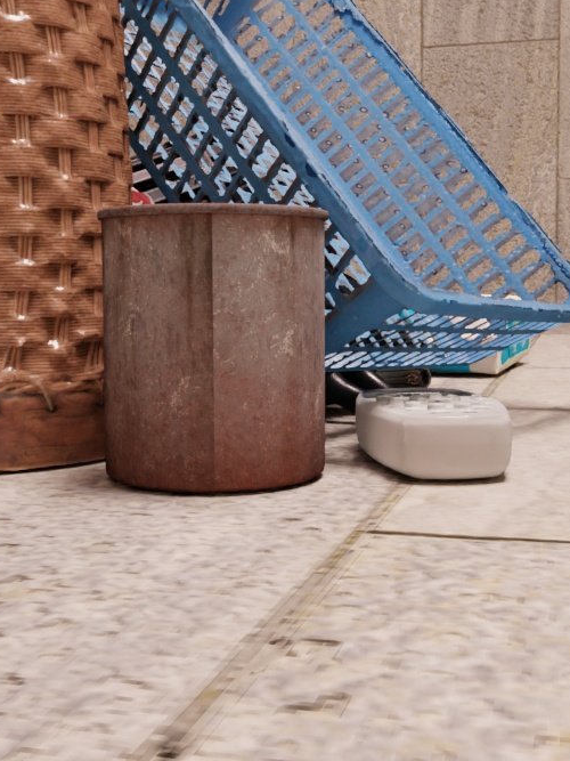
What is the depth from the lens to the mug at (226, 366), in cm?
42.7
